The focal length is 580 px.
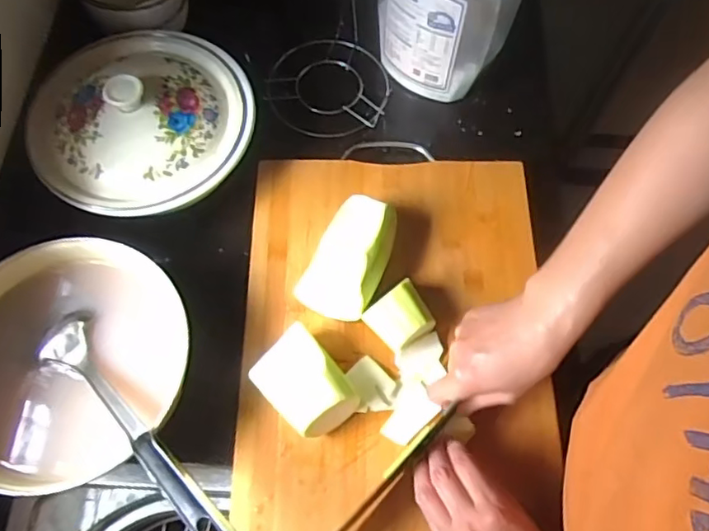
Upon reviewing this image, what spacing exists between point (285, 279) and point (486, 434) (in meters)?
0.24

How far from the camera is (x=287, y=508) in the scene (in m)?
0.49

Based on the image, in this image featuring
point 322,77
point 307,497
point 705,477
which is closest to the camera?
point 705,477

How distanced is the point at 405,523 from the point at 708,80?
397 millimetres

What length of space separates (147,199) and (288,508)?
0.31 m

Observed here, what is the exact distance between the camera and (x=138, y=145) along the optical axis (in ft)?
1.78

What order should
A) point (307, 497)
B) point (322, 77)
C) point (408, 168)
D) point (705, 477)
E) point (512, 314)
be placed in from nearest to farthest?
point (705, 477), point (512, 314), point (307, 497), point (408, 168), point (322, 77)

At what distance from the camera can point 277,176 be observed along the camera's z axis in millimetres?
613

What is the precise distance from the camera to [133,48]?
1.987 feet

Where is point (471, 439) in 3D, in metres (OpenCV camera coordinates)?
(0.101, 0.149, 0.494)

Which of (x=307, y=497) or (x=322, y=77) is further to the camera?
(x=322, y=77)

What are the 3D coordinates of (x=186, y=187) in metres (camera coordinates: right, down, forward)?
(-0.159, -0.074, 0.548)

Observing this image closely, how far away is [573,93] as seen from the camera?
1400 millimetres

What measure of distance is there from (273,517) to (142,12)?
529 mm

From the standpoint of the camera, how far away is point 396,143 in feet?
2.15

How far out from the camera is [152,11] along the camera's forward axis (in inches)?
24.58

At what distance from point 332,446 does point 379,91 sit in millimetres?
421

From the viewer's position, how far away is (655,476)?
303 millimetres

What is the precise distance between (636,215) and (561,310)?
81mm

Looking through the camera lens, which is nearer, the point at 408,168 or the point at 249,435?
the point at 249,435

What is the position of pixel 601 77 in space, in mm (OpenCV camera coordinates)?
(588, -449, 1374)

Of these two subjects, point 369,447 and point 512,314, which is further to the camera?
point 369,447

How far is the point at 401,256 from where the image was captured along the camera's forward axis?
57.4 cm
